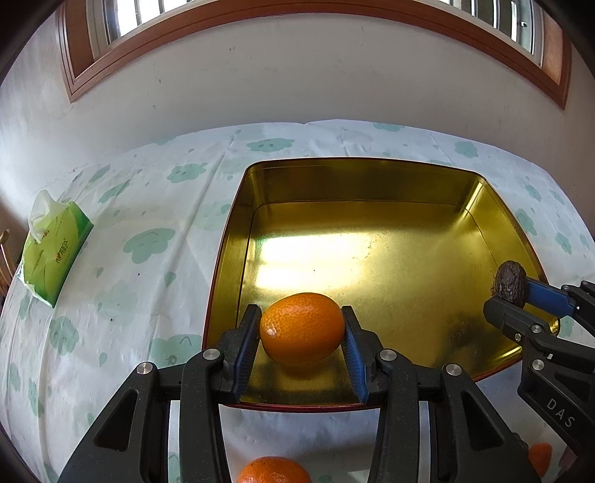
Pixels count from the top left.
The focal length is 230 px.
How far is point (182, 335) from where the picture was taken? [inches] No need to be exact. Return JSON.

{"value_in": 6}

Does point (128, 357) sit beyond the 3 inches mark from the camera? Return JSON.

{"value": true}

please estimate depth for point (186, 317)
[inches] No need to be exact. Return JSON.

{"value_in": 6}

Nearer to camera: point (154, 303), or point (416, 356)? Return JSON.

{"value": "point (416, 356)"}

